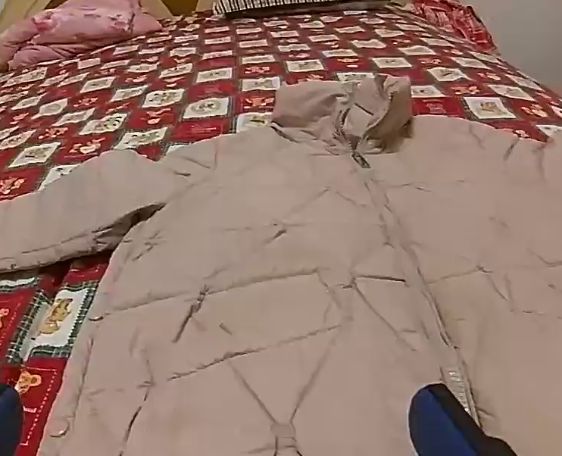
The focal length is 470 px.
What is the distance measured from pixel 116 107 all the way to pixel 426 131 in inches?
22.73

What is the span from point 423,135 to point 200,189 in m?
0.307

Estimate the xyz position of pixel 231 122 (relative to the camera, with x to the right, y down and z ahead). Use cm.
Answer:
(-7.4, -16.3, 70.0)

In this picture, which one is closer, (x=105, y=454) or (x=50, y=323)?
(x=105, y=454)

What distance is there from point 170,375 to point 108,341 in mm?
63

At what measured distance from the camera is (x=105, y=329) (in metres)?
0.316

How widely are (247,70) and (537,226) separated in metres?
0.705

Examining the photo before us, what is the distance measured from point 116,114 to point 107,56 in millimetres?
591

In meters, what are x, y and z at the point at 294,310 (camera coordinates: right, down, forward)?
(0.010, 0.056, 0.315)

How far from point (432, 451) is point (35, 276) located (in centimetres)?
44.1

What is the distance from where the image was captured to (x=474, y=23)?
63.01 inches

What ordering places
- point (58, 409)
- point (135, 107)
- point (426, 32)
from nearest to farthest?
point (58, 409) → point (135, 107) → point (426, 32)

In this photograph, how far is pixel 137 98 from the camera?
34.32 inches

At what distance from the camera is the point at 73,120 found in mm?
834

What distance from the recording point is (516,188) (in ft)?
1.503

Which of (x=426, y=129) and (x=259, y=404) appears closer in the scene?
(x=259, y=404)

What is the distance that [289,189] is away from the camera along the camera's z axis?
1.577ft

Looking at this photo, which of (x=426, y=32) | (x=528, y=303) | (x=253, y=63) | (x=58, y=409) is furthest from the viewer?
(x=426, y=32)

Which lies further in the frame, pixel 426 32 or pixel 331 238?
pixel 426 32

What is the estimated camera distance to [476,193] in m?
0.459

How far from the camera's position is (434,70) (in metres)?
0.893

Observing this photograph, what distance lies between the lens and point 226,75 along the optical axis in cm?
92.9

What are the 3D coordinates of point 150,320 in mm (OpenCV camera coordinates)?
(-94, 67, 321)
